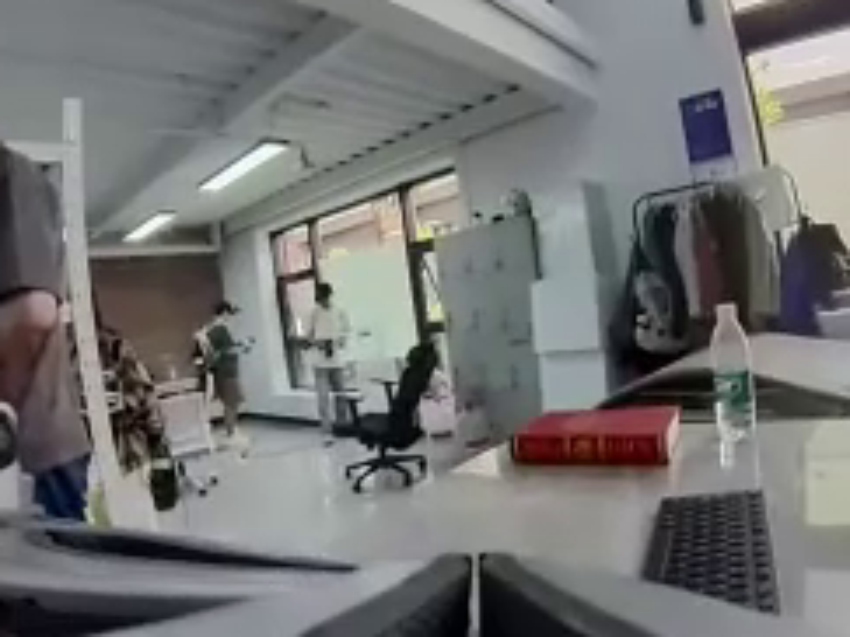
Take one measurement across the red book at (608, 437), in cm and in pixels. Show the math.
Physical size ≈ 28.3 cm
Endpoints: (512, 437), (676, 437)
Size in pixels = 676 − 512 = 164 px
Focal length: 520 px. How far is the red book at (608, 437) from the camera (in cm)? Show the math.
Depth = focal length × physical size ÷ size in pixels = 520 × 28.3 ÷ 164 = 89.7 cm
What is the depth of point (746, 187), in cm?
293.3
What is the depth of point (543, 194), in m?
3.790
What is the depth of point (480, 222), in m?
3.996
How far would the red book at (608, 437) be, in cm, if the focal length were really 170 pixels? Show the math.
Depth = focal length × physical size ÷ size in pixels = 170 × 28.3 ÷ 164 = 29.3 cm
